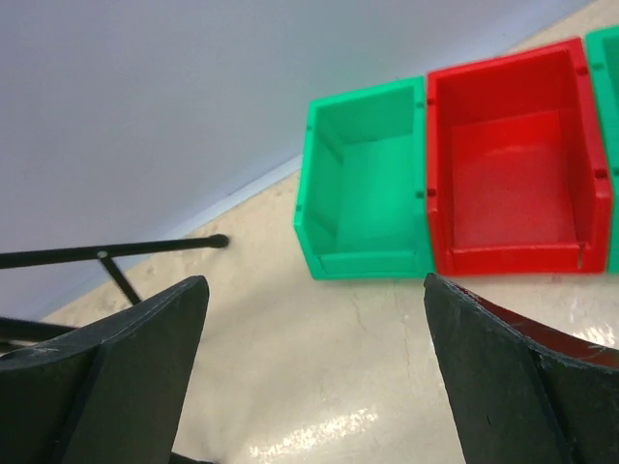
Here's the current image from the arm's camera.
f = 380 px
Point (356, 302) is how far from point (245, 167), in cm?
23.4 cm
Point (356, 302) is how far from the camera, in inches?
15.1 in
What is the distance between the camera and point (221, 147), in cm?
46.2 cm
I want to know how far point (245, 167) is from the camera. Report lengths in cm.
49.6 cm
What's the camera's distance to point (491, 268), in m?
0.306 m
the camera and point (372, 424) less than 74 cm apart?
yes
